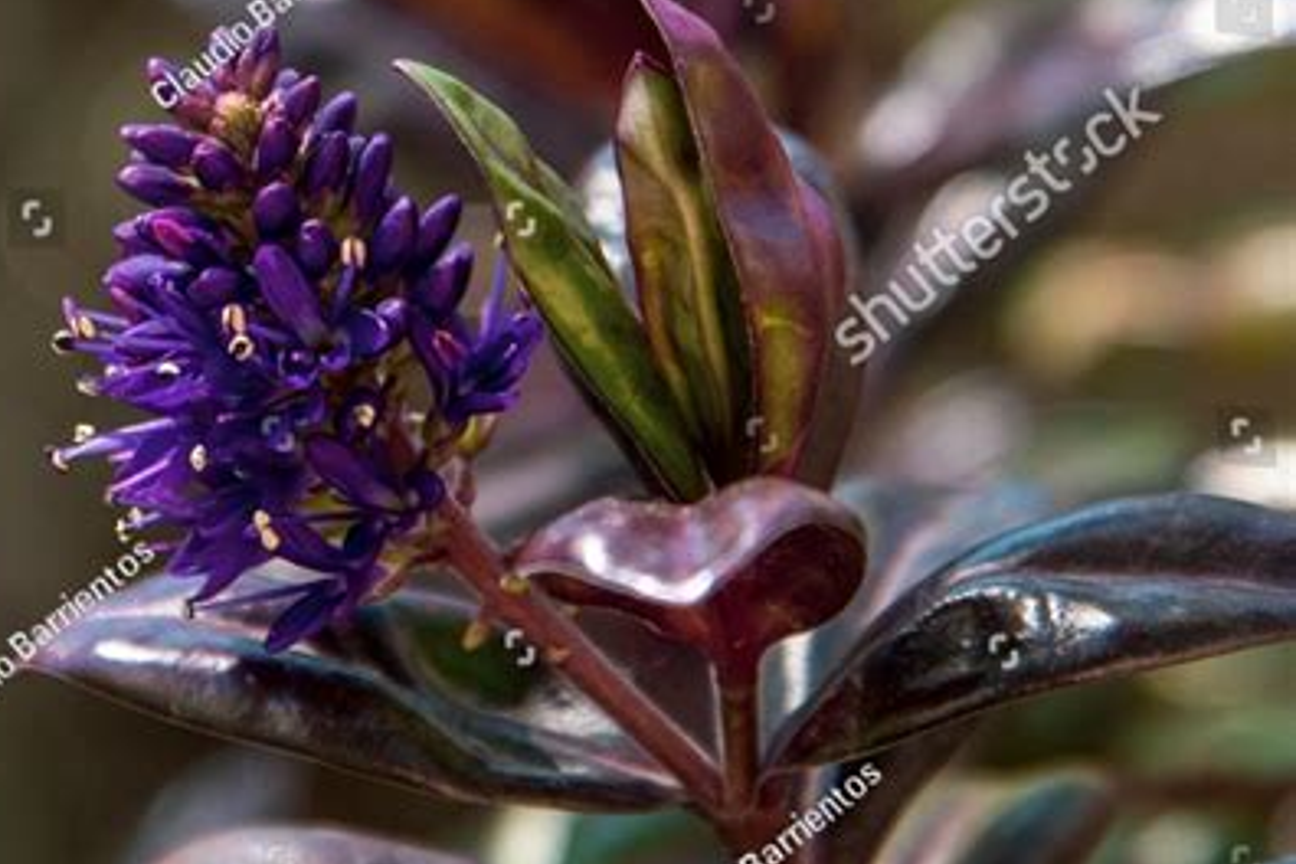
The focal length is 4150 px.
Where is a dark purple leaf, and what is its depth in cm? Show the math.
Location: (328, 708)
Endpoints: (60, 636), (662, 800)
Size in the image = sqrt((662 - 60)**2 + (800 - 636)**2) = 624 px
Physical size ~ 4.8 cm
Depth = focal length * physical size / size in the image = 4150 * 4.8 / 624 = 31.9 cm
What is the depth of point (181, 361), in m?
0.30
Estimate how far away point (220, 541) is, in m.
0.30
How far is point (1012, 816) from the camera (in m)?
0.37
